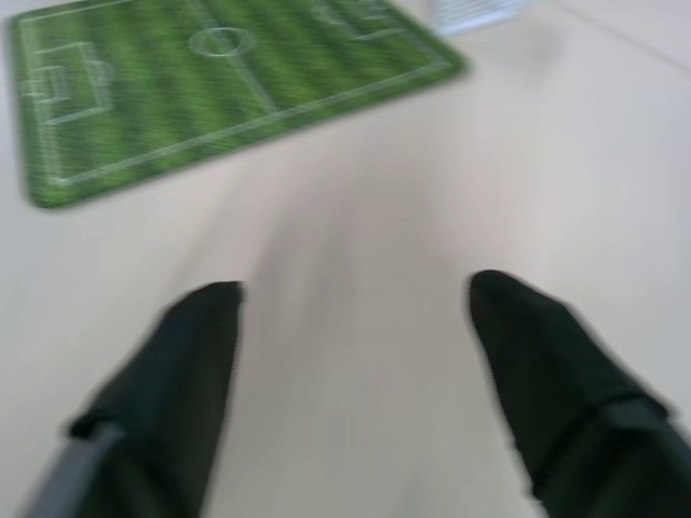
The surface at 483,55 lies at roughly 24 centimeters from the camera.
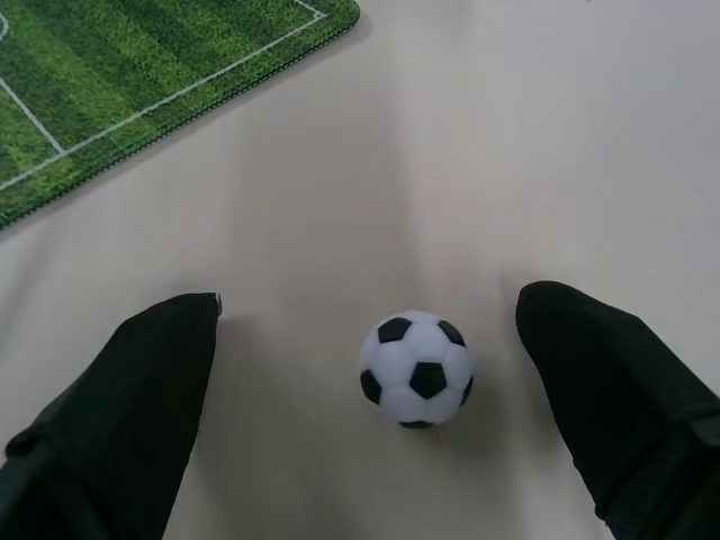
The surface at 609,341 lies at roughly 7 centimeters from the camera.
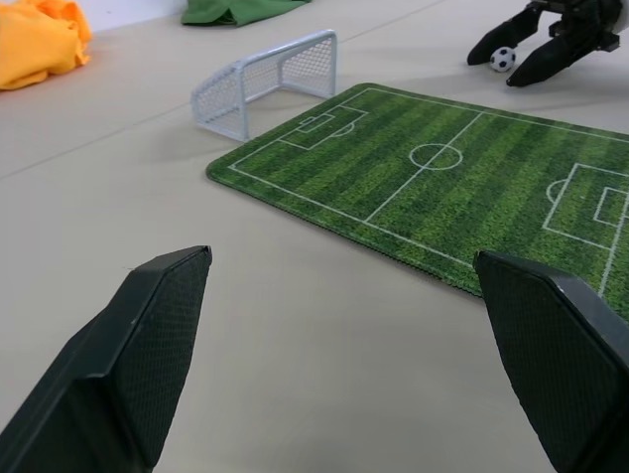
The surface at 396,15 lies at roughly 61 centimeters from the camera.
